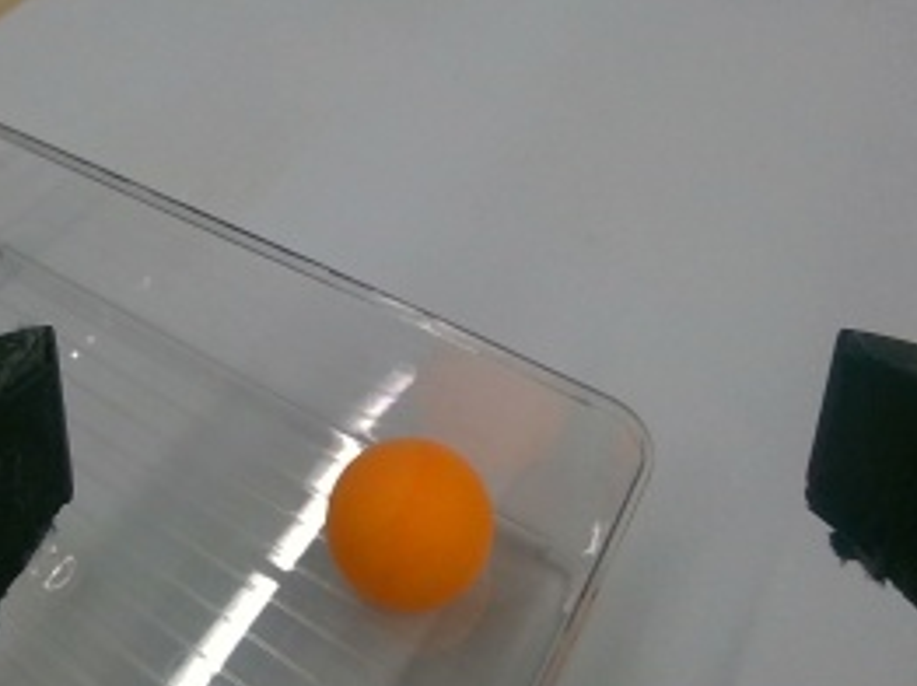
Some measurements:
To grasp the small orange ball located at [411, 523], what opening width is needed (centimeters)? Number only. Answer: 3.9
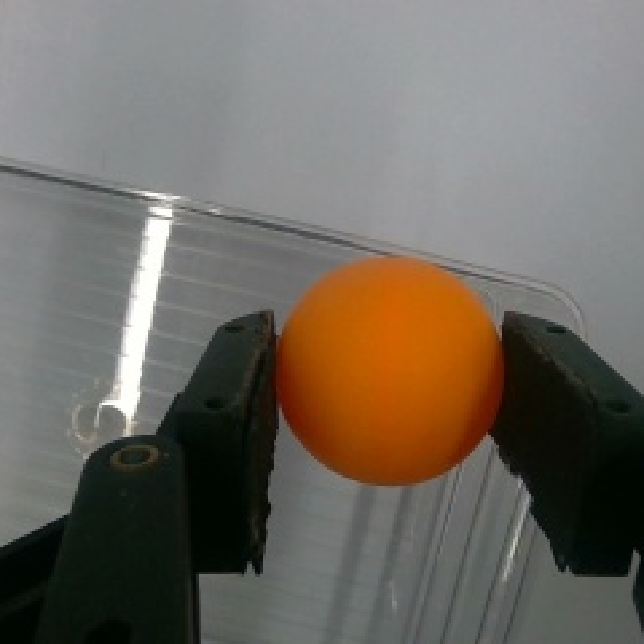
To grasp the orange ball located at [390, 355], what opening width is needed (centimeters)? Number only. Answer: 3.5
